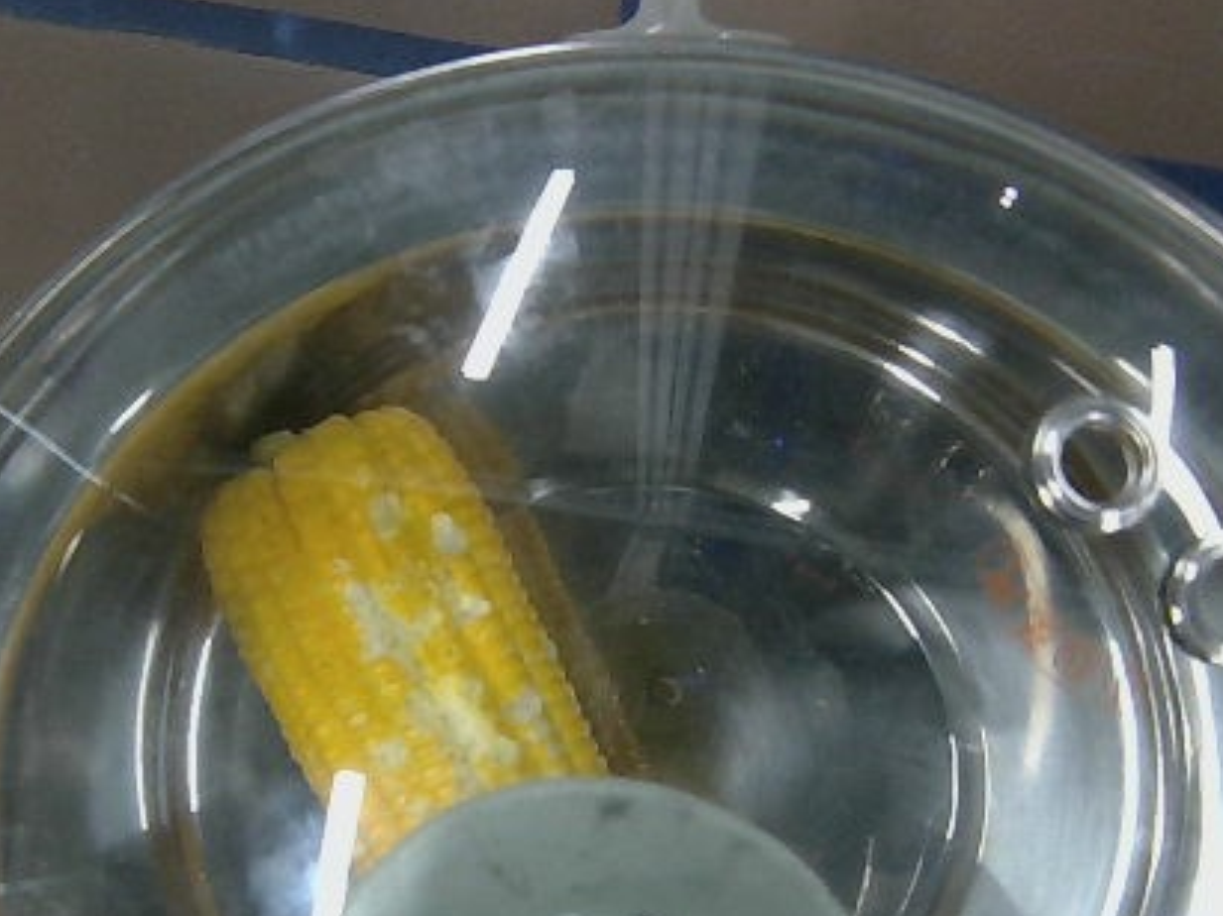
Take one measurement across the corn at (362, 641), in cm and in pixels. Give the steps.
Real size ≈ 4.9 cm
Edges: (261, 689), (514, 569)
Size in pixels = √((514 - 261)² + (689 - 569)²) = 280 px
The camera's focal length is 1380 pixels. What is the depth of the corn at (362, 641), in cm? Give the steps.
Depth = focal length · real size / size in pixels = 1380 · 4.9 / 280 = 24.2 cm
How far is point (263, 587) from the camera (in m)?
0.238
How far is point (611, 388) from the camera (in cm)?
26.1
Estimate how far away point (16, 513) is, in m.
0.205
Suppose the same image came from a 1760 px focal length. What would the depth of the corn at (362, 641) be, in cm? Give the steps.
Depth = focal length · real size / size in pixels = 1760 · 4.9 / 280 = 30.8 cm
